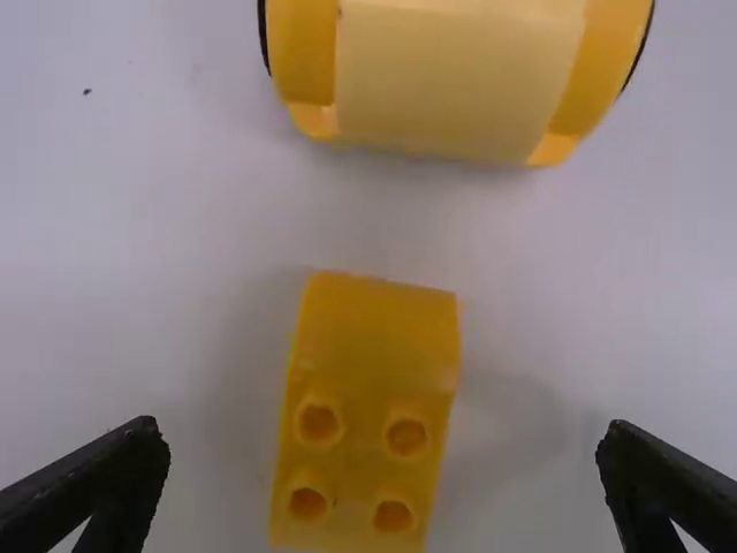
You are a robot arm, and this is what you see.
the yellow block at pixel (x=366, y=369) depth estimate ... 8.2 centimeters
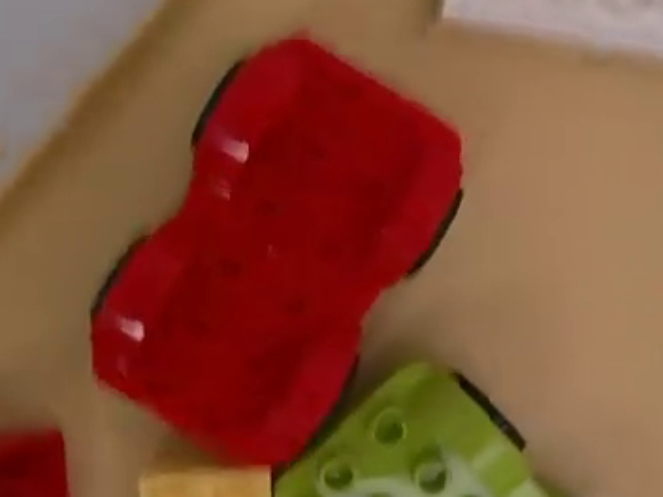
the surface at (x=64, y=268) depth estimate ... 19.7 centimeters
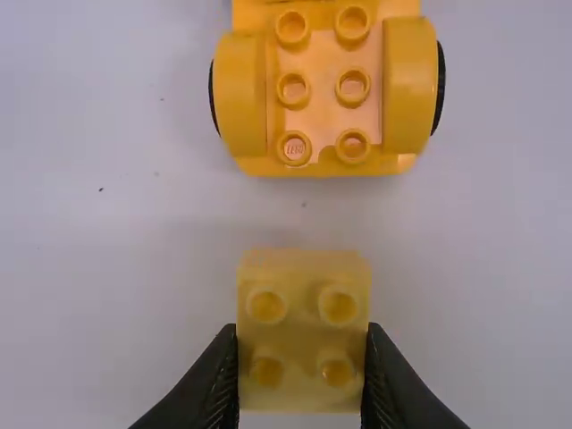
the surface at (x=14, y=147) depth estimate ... 13.2 centimeters
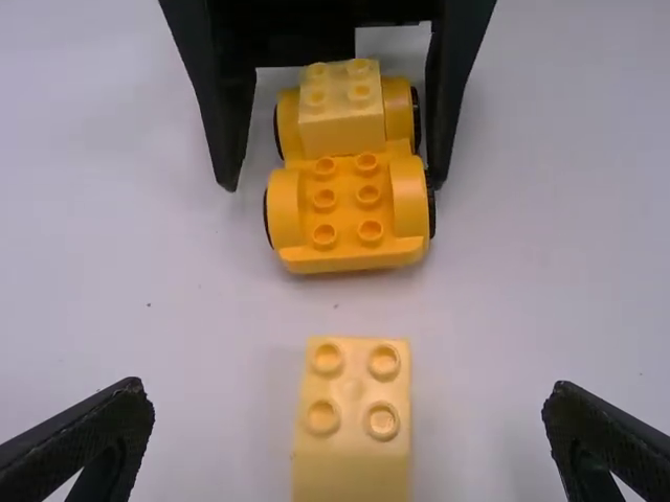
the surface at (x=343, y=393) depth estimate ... 11.6 centimeters
